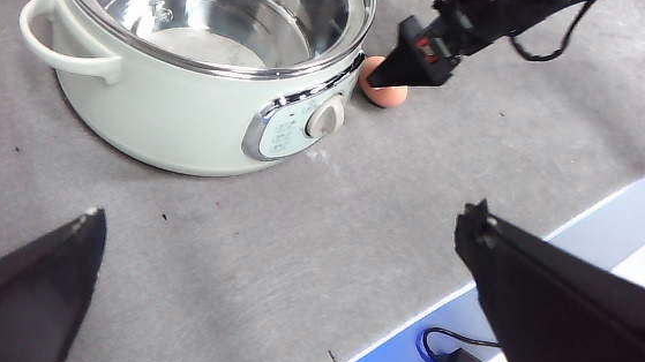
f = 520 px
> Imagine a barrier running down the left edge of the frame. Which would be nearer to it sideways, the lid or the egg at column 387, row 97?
The lid.
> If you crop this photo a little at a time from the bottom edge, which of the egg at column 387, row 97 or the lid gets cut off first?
The egg.
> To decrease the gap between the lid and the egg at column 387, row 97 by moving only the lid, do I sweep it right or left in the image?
Right.
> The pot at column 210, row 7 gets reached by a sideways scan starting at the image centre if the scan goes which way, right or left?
Left.
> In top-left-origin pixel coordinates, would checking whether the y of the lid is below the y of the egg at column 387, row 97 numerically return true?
Yes.
